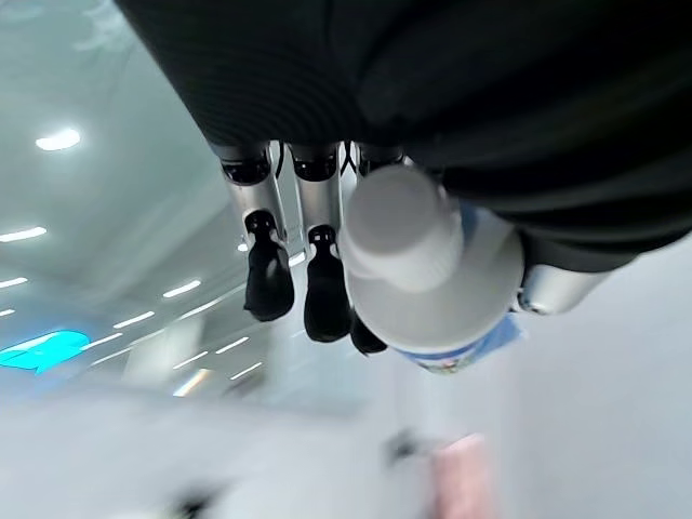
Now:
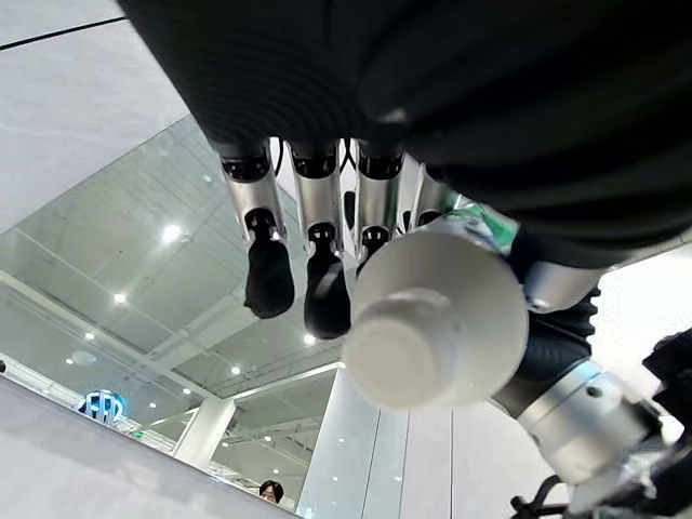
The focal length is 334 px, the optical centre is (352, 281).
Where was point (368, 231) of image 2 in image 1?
moved
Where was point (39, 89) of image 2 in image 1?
out of view
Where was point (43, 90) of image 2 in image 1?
out of view
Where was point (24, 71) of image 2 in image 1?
out of view
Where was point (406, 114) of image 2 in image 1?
on the gripper
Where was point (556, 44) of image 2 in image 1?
on the gripper
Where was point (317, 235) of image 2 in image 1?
on the gripper
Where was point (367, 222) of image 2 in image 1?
moved
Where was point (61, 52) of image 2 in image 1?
out of view
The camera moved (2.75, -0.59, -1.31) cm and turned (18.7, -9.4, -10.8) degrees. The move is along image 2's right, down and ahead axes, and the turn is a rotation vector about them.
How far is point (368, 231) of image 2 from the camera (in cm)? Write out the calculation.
Match in image 1: it moved, so can't triangulate
Depth: about 14.4 cm
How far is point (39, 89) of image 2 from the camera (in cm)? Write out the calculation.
Match in image 1: out of view, so can't triangulate
Depth: about 50.6 cm
